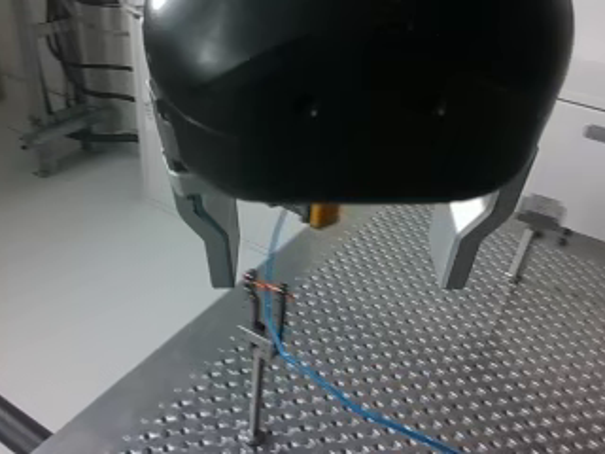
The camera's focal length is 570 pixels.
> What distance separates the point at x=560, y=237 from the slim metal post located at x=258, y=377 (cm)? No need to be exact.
52 cm
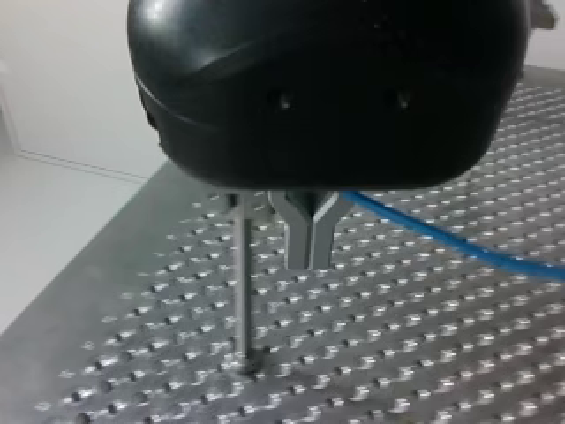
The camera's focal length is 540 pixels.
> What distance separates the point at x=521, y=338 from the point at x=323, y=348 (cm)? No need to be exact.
11 cm
